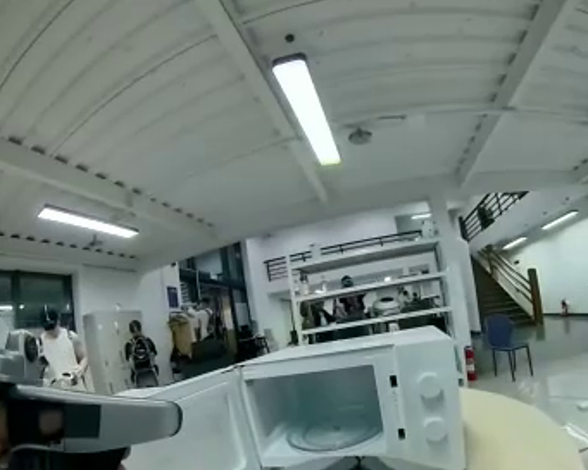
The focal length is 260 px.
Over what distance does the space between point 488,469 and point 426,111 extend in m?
2.710

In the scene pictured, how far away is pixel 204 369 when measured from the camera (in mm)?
1977

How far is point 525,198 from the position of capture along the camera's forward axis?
3766 millimetres

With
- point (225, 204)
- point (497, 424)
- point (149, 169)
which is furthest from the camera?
point (225, 204)

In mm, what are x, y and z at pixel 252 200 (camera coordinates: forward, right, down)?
(3901, -582, -491)

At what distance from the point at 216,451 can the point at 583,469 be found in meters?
0.664

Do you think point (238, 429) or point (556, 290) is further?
point (556, 290)

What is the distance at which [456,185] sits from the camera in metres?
3.426

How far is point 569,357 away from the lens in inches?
80.92

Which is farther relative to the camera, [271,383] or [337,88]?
[337,88]

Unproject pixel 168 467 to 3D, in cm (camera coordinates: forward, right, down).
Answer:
(29.3, -22.4, 33.0)

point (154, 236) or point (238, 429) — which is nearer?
point (238, 429)

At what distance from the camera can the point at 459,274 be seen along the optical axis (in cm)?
305.9

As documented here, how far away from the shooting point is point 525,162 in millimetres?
2951

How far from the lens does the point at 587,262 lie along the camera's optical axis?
2967 mm

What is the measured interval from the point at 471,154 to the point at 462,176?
45.2 centimetres

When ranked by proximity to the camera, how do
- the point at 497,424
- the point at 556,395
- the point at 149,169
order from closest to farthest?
the point at 497,424 → the point at 556,395 → the point at 149,169

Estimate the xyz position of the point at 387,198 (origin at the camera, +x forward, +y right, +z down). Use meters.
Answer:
(3.726, 1.305, -0.573)

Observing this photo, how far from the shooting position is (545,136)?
2.384 metres

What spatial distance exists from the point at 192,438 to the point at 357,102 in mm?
2628

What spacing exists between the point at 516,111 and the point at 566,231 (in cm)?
349.0

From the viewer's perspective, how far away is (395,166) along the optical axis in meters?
3.361

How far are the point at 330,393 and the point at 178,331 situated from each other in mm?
4532
